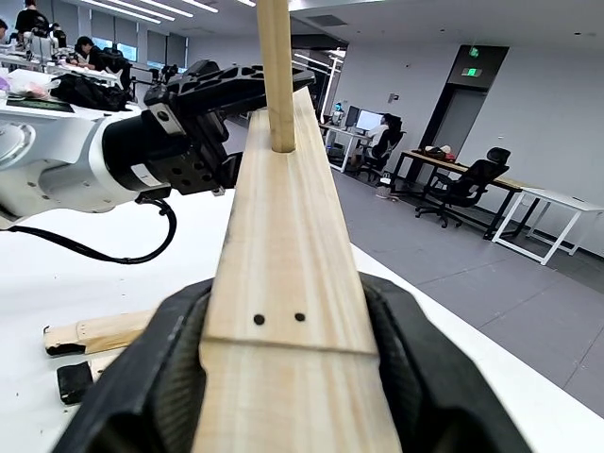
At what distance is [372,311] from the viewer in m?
0.08

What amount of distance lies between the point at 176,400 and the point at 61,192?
23.9 cm

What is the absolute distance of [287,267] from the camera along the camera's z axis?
84 mm

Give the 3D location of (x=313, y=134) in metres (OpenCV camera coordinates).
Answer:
(0.008, -0.059, 0.142)

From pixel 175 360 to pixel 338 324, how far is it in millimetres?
39

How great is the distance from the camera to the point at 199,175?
22.3 cm

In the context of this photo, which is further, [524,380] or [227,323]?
[524,380]

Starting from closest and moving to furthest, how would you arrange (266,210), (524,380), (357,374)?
1. (357,374)
2. (266,210)
3. (524,380)

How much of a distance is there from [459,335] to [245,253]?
467 millimetres

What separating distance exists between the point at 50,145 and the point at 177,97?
0.349 feet

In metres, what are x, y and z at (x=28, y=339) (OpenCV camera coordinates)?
(-0.277, 0.090, 0.293)

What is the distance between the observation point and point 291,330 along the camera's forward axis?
2.80 inches

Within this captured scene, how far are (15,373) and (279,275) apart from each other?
33.0cm

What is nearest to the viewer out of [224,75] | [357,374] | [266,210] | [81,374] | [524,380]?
[357,374]

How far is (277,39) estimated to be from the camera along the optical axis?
9.7 centimetres

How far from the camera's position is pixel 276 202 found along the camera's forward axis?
105 mm

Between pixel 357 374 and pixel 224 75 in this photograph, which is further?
pixel 224 75

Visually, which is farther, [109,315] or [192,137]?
[109,315]

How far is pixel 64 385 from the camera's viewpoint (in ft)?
0.81

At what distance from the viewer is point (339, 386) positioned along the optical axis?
0.210ft

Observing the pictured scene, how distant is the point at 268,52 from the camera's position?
0.332 feet

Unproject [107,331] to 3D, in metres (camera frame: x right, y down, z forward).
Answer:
(-0.199, 0.083, 0.302)

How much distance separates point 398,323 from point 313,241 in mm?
37
